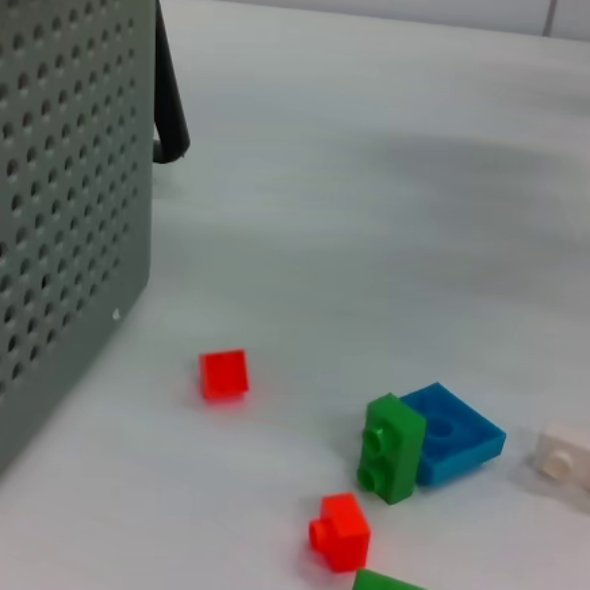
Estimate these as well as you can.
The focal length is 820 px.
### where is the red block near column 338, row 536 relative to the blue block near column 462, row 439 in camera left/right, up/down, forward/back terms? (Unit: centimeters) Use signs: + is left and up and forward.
4.6, -2.1, -3.9

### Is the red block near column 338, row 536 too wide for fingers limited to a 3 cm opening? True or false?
False.

